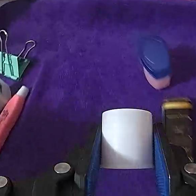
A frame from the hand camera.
> Could you tell me the width of the white cylinder at pixel (x=127, y=138), in inches?
1.0 in
